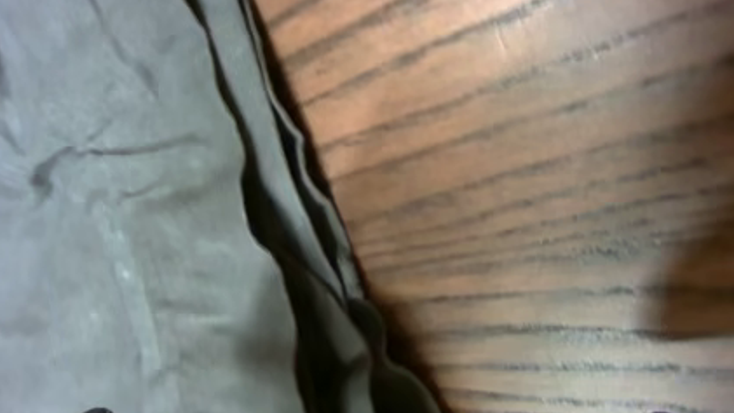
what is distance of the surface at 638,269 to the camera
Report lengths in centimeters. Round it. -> 10
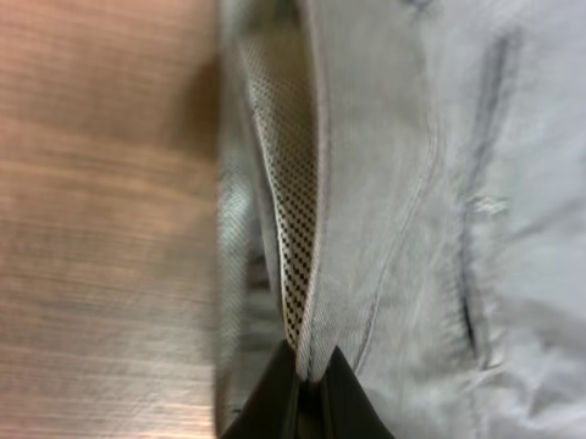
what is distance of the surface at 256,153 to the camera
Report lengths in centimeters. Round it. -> 18
